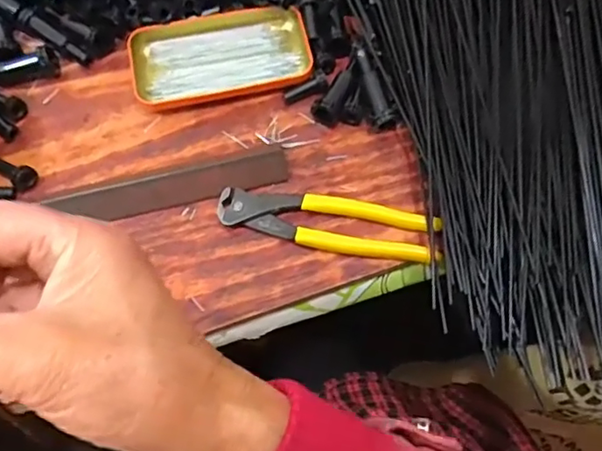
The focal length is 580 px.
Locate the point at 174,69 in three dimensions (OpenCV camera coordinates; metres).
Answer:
(-0.107, -0.133, 0.500)

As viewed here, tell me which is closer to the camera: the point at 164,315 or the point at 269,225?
the point at 164,315

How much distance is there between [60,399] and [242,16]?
391 mm

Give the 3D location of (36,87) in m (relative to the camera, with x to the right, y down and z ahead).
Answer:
(-0.221, -0.115, 0.501)

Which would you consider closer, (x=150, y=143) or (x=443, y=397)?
(x=150, y=143)

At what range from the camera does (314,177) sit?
457 mm

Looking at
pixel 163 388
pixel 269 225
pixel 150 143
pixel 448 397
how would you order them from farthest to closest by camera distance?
pixel 448 397 > pixel 150 143 > pixel 269 225 > pixel 163 388

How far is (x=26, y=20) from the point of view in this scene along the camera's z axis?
1.654 feet

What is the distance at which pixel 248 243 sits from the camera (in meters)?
0.439

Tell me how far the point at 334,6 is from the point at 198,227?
22.3 cm

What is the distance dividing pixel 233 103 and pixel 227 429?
0.335 m

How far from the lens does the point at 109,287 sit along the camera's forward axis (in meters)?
0.207

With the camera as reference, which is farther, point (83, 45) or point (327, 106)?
point (83, 45)

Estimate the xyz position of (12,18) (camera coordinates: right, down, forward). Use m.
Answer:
(-0.246, -0.177, 0.513)

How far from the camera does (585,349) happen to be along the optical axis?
547mm

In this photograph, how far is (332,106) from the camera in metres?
0.457

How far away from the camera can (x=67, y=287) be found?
210 millimetres

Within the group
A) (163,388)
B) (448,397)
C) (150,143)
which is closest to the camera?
(163,388)

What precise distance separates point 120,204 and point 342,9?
9.91 inches

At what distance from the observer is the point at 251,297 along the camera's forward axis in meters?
0.423

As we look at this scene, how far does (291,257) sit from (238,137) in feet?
0.369

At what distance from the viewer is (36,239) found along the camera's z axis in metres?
0.213

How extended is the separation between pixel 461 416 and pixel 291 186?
1.158 ft
